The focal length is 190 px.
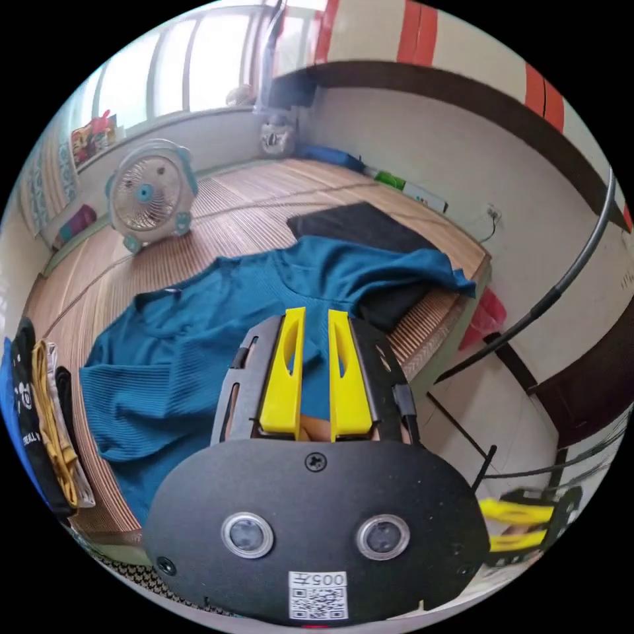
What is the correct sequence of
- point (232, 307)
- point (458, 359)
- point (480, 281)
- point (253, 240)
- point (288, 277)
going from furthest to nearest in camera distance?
1. point (458, 359)
2. point (480, 281)
3. point (253, 240)
4. point (288, 277)
5. point (232, 307)

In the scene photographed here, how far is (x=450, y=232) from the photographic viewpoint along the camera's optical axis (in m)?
0.719

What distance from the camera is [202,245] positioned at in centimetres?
46.8

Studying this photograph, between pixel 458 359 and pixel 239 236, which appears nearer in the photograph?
pixel 239 236

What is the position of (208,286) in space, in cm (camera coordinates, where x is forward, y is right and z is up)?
(38.4, -25.6, 7.9)

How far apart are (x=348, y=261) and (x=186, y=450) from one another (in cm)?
48.2

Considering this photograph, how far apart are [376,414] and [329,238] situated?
446mm

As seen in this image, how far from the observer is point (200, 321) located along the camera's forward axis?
12.57 inches

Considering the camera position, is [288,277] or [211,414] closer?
[211,414]

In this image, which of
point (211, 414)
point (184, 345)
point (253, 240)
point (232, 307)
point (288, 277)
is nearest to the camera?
point (211, 414)

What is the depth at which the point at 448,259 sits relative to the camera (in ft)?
1.490

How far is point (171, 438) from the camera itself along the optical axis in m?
0.208

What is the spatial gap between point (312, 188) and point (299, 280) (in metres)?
0.673

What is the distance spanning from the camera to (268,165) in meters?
1.052

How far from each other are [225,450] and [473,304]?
2.495 feet

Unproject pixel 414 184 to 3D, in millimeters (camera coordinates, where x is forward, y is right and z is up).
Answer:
(1010, 678, 967)

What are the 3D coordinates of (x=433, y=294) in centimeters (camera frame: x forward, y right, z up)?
(45.9, 31.9, 7.3)

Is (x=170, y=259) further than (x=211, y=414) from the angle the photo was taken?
Yes

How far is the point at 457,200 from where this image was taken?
2.809ft

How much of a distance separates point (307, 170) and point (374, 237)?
955mm

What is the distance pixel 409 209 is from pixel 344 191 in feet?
1.129

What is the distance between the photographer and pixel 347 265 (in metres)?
0.401

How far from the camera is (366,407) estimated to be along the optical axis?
0.228 ft
